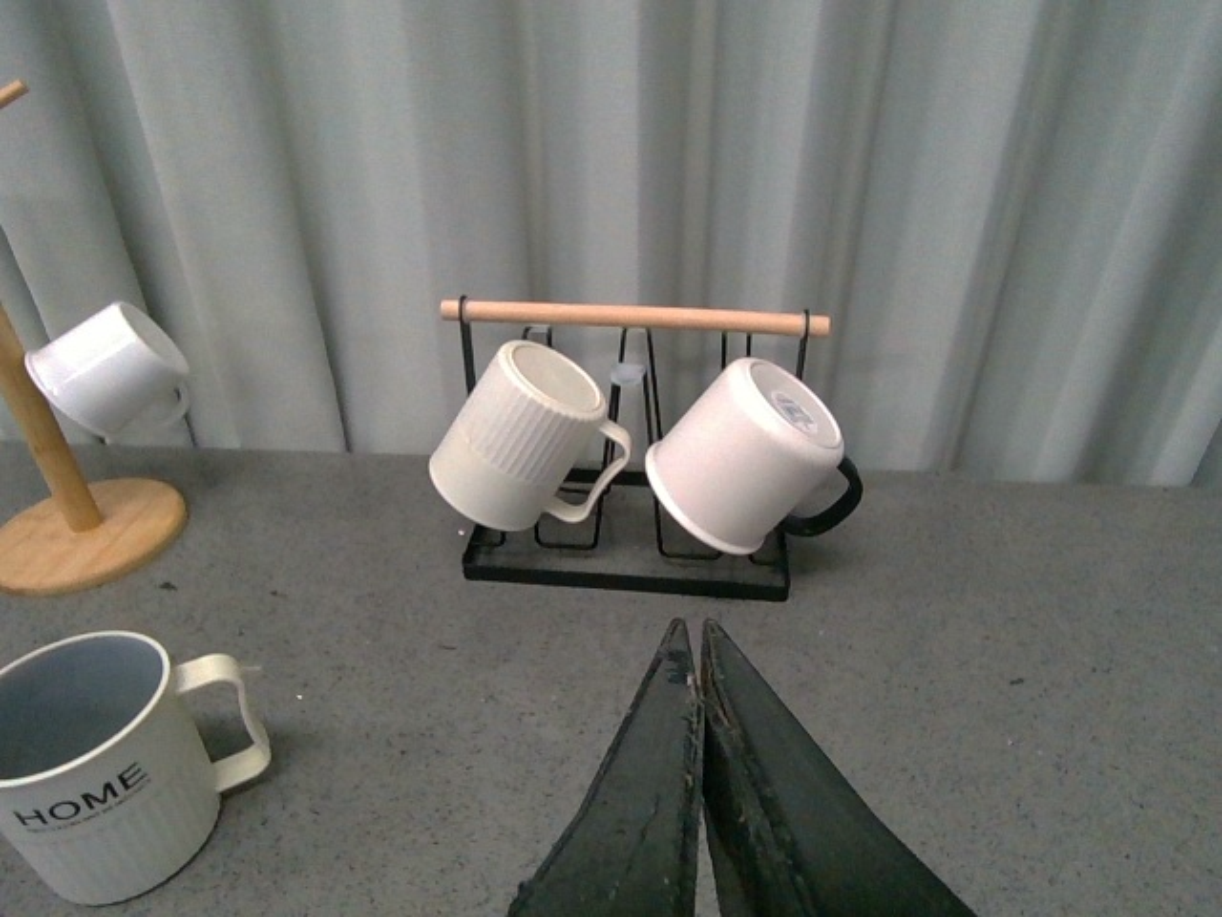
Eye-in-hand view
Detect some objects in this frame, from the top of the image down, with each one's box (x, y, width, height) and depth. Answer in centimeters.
1. gray curtain: [0, 0, 1222, 485]; 56.1 cm
2. black metal mug rack: [441, 296, 420, 306]; 56.0 cm
3. white mug: [25, 302, 164, 137]; 49.2 cm
4. wooden mug tree: [0, 304, 187, 290]; 55.7 cm
5. white mug: [430, 340, 202, 191]; 45.1 cm
6. white mug: [645, 357, 216, 199]; 42.4 cm
7. white mug: [0, 630, 271, 276]; 30.3 cm

